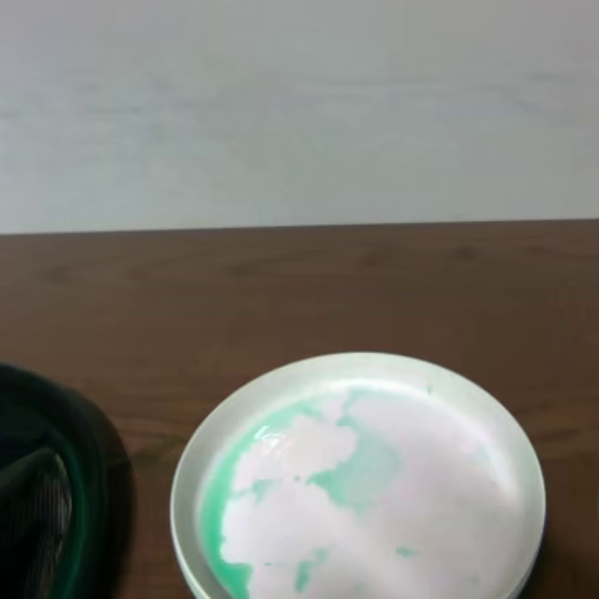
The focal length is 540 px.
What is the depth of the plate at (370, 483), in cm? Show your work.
Physical span ≈ 18.8 cm
Edges: (173, 475), (541, 475)
Span in pixels = 541 - 173 = 368 px
Depth = focal length × physical span / span in pixels = 540 × 18.8 / 368 = 27.6 cm
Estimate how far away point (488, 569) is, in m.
0.24
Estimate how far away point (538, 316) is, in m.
0.44
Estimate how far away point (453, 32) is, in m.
0.52
